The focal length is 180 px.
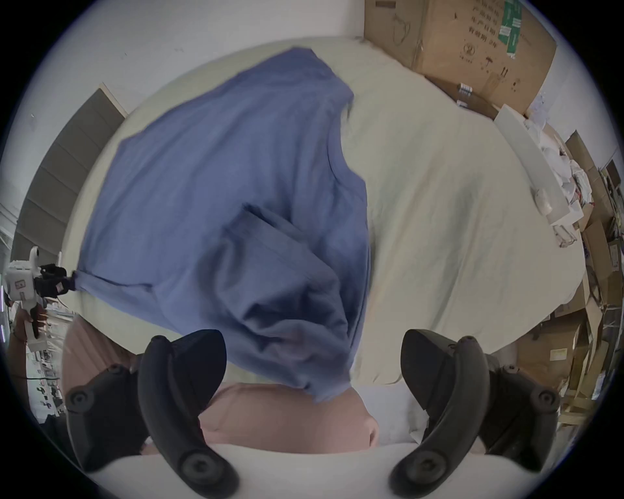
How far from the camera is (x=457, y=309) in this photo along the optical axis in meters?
0.132

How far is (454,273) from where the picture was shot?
0.464 feet

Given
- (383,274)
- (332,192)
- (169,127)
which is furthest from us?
(169,127)

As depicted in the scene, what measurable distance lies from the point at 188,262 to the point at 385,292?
0.197m

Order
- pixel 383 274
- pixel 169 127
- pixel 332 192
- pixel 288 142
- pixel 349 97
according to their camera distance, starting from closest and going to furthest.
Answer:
pixel 383 274
pixel 332 192
pixel 288 142
pixel 349 97
pixel 169 127

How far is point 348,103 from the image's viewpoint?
22.0 centimetres

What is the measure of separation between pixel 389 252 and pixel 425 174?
110mm

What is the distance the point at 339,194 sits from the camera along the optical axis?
175 millimetres

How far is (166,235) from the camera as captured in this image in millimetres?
181

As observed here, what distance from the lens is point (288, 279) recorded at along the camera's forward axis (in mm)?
171

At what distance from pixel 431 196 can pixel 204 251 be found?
0.248 metres

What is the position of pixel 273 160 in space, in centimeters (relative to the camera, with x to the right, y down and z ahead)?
(-4.4, -10.3, 19.4)

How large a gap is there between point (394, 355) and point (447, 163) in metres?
0.230

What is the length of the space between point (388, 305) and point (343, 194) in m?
0.111

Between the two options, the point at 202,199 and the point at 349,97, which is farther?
the point at 349,97

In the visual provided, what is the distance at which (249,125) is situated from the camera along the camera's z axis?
0.715 ft

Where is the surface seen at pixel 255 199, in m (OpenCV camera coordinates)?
(-0.060, -0.053, 0.184)

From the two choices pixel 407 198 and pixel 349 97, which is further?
pixel 349 97

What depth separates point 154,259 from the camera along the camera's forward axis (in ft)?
0.569

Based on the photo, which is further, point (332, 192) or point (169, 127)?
point (169, 127)

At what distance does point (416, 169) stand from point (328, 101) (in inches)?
6.91

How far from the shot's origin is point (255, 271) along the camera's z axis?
15.5 cm

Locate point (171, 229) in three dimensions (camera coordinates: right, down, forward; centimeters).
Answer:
(-17.2, -2.5, 18.3)
